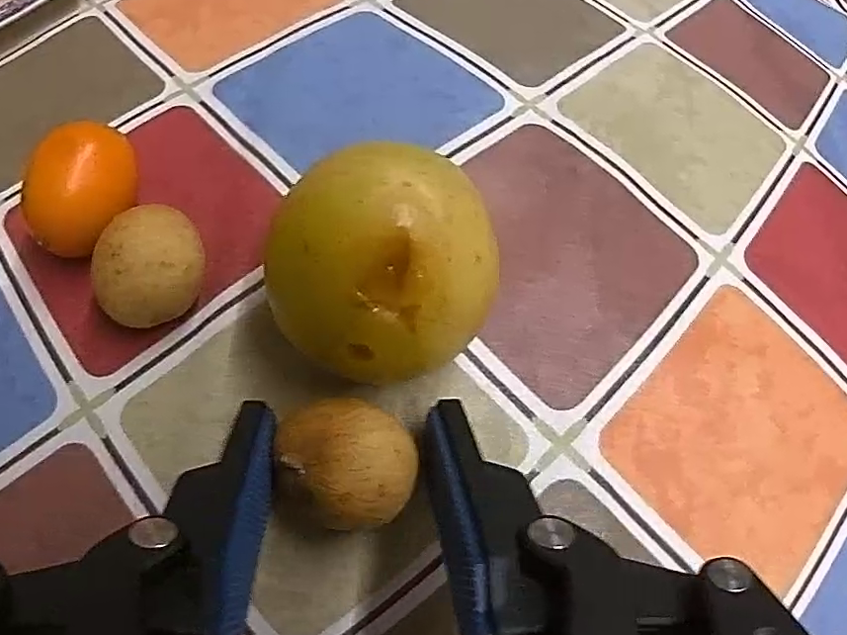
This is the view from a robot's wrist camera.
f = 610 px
**Question:** If the picture were rotated 90 degrees to the left, would the small brown fruit at pixel (343, 455) sit below or above the oval orange at pixel (80, 178)?
**Answer:** above

**Question:** If the oval orange at pixel (80, 178) rolls and bumps the small brown fruit at pixel (343, 455), does the small brown fruit at pixel (343, 455) get pushed right or left as the camera sees it?
**Answer:** right

